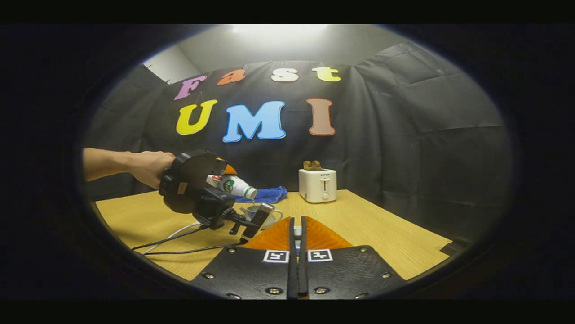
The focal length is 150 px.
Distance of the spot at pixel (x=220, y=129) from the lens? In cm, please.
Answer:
The camera is 77.7 cm from the spot at pixel (x=220, y=129).
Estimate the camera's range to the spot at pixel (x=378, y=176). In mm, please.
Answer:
Around 604 mm.
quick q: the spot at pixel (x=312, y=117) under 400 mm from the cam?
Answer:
No.
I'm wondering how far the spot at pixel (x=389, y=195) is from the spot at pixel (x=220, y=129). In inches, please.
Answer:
Close to 40.0 in.
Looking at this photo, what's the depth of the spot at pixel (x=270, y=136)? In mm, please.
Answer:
Looks like 765 mm.
